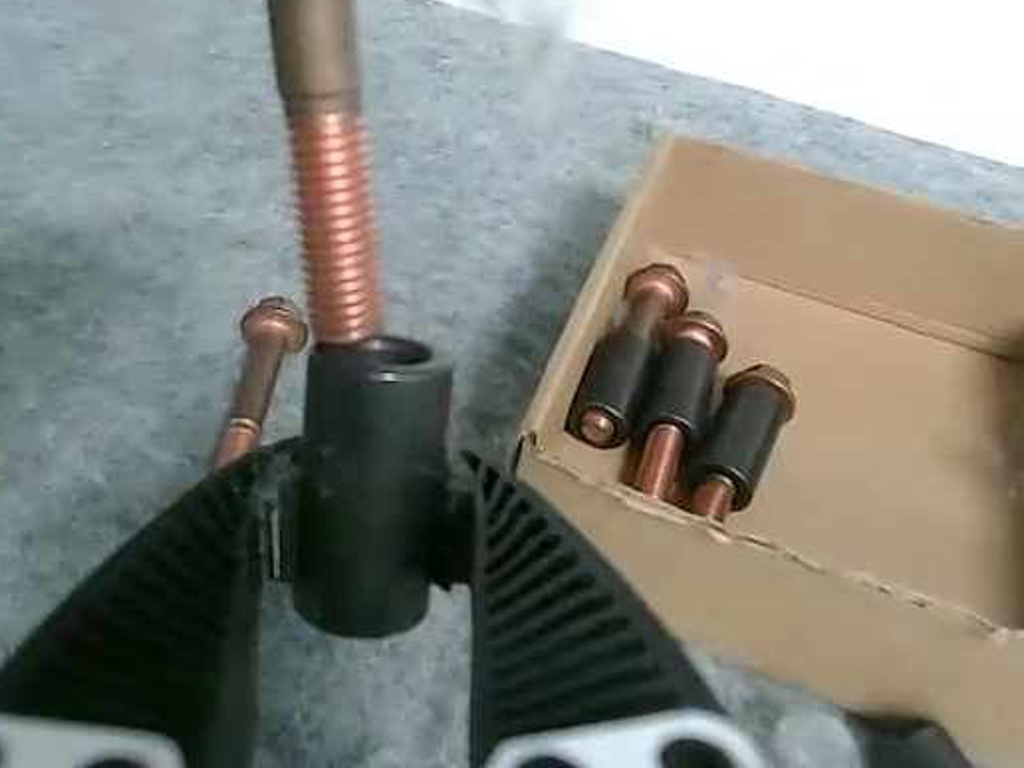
Input: Need to know how long the black sleeve is before moving on. Tell me briefly.
Output: Estimated 3.9 centimeters.
Input: I'd like the distance from the camera to the loose bolt. Tell me briefly.
Output: 25.1 centimeters.
Input: Do you know how wide the black sleeve is? Tell me briefly.
Output: Roughly 2.0 centimeters.
Input: What's the camera depth reading for the black sleeve? Tell me briefly.
Output: The black sleeve sits about 10.8 centimeters away.
